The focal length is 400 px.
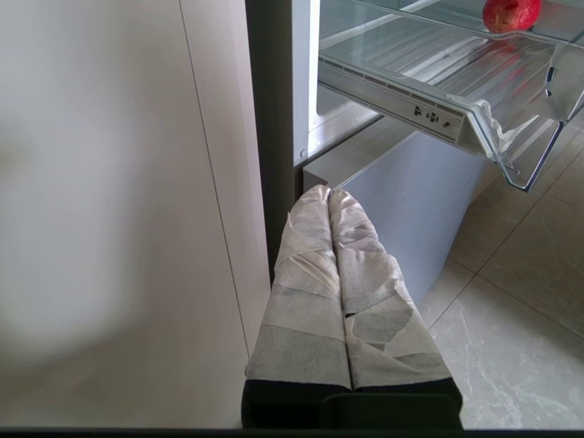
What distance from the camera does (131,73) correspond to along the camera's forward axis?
0.32 metres

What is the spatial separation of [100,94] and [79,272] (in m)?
0.17

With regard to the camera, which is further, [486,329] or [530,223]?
[530,223]

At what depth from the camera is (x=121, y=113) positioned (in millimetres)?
327

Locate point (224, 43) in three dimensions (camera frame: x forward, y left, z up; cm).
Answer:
(36.2, 6.3, 15.9)

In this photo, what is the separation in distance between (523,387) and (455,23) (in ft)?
3.20

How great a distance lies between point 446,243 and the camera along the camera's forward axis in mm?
1094

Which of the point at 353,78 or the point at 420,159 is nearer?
the point at 353,78

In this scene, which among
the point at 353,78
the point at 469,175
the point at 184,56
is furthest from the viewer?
the point at 469,175

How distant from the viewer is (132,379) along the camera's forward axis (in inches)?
20.78

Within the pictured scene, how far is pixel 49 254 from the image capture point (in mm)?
346

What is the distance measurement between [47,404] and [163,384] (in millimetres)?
176

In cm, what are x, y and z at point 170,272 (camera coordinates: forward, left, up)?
(47.2, 14.7, -6.4)

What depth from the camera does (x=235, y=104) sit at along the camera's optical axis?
41.1 cm

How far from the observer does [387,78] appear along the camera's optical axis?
0.44 meters

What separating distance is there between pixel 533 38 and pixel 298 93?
0.47 meters

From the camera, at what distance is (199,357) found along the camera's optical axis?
0.62 meters
